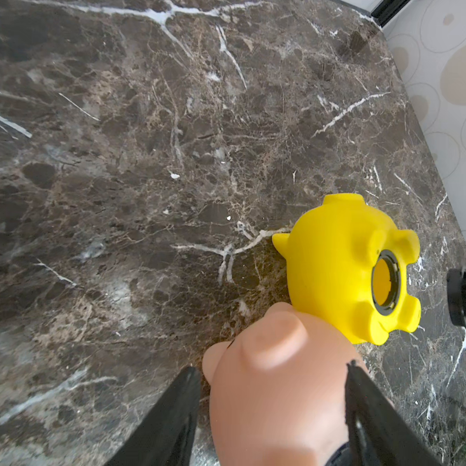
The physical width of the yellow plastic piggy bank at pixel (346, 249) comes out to 11.0 cm.
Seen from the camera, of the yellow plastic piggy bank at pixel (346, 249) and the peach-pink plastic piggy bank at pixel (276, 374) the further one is the yellow plastic piggy bank.
